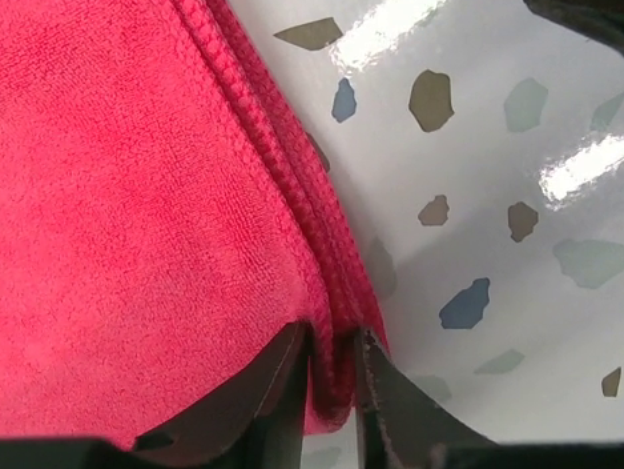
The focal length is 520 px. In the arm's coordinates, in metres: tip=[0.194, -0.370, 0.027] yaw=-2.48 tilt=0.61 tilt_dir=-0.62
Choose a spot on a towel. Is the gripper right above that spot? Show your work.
Towel: at (132, 212)
Spot straight below the gripper: (329, 328)
Error right in the image ≈ -0.057 m
Error up in the image ≈ 0.031 m
Image right, in the arm's axes = (cos(yaw), sin(yaw)) = (cos(-2.48), sin(-2.48)) = (-0.789, -0.614)
Image up, in the arm's axes = (-sin(yaw), cos(yaw)) = (0.614, -0.789)
Move = error right × image right + error up × image up = -0.057 × (-0.789, -0.614) + 0.031 × (0.614, -0.789) = (0.064, 0.011) m
Goal = tip + move = (0.194, -0.370) + (0.064, 0.011) = (0.258, -0.359) m
Length of the move = √(0.064² + 0.011²) = 0.065 m
Lined up (within 0.02 m)? 0.065 ≥ 0.02, so no
